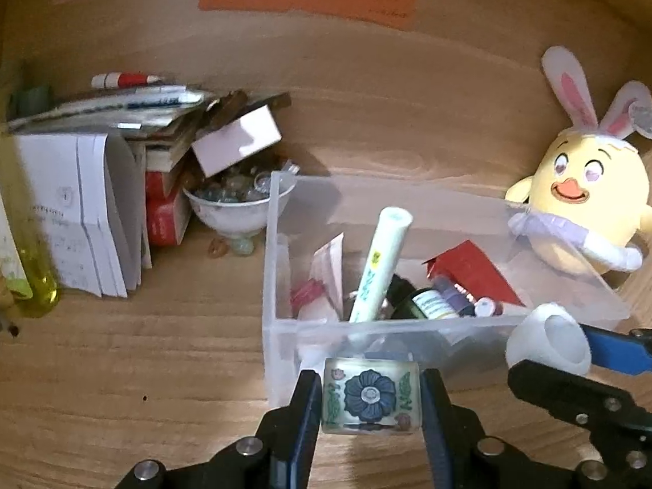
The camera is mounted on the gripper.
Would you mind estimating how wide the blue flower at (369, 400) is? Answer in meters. 0.018 meters
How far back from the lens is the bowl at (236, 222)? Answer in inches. 10.9 inches
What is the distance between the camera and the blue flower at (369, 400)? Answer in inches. 4.5 inches
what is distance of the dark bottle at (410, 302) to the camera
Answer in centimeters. 22.8 centimeters
